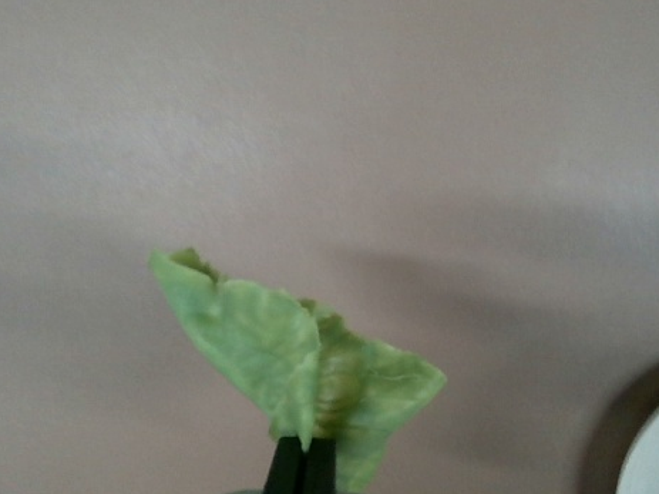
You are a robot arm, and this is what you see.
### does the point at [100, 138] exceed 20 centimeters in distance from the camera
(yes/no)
yes

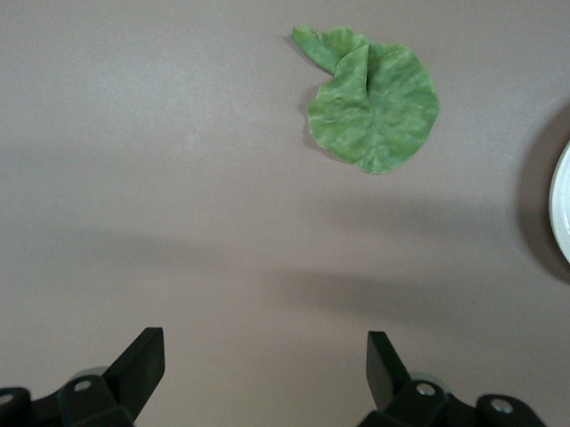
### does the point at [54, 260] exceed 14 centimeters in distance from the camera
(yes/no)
yes

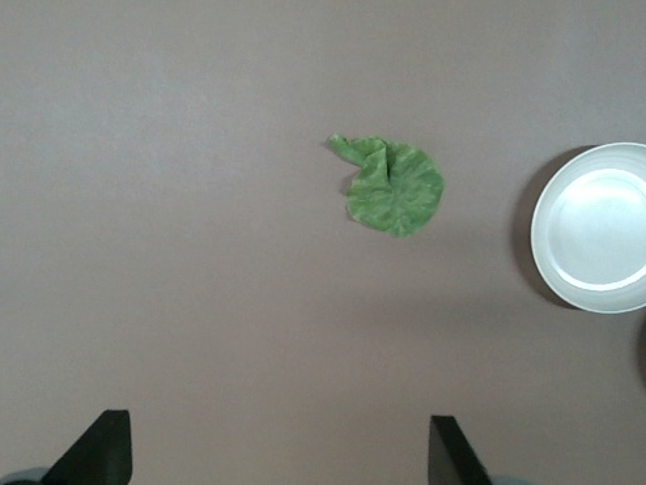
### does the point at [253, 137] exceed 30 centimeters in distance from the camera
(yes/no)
yes

